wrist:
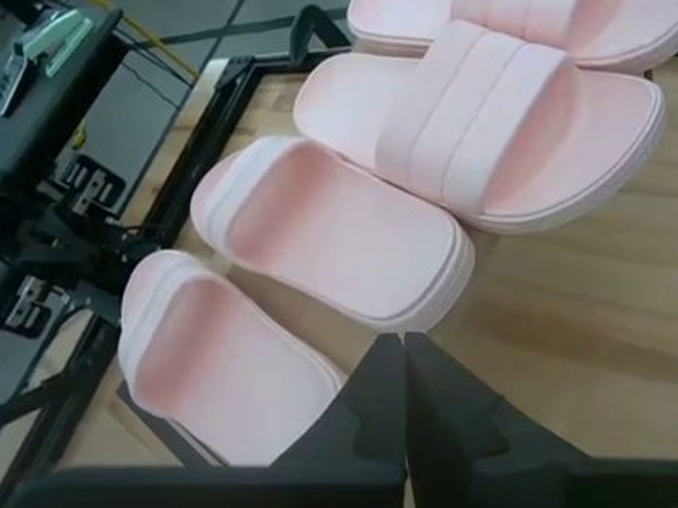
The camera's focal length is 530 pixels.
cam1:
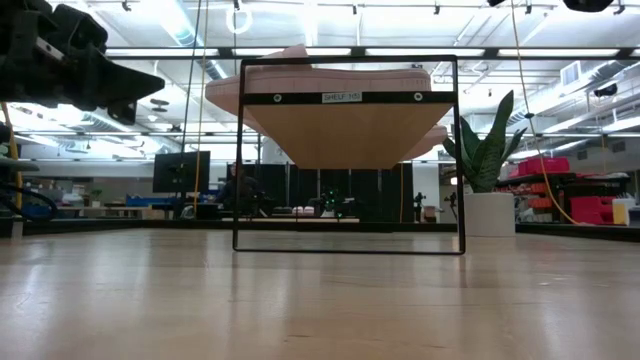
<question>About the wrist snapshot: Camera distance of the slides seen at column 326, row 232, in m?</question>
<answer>0.336</answer>
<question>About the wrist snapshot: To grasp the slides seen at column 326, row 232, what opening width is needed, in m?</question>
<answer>0.086</answer>
